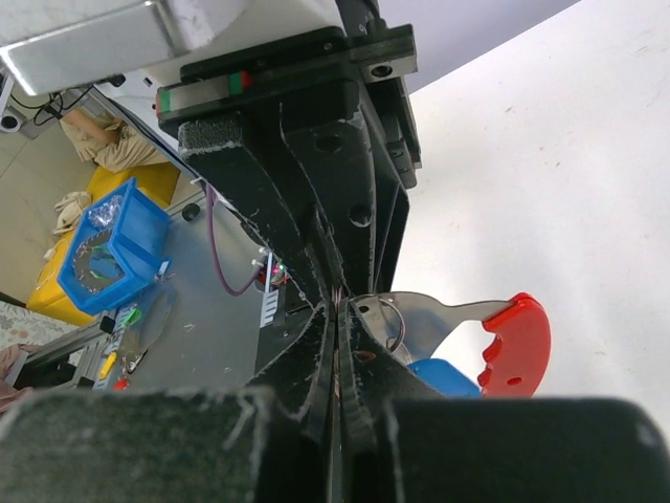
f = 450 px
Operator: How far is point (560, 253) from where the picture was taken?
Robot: 44.1 centimeters
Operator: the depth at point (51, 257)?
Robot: 264.1 centimeters
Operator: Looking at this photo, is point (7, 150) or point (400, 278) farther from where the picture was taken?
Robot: point (7, 150)
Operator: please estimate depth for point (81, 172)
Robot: 298.4 centimeters
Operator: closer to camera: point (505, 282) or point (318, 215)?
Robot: point (318, 215)
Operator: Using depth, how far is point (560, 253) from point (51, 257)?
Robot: 289.0 centimeters
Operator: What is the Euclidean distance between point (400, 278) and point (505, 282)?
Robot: 12.4 centimeters
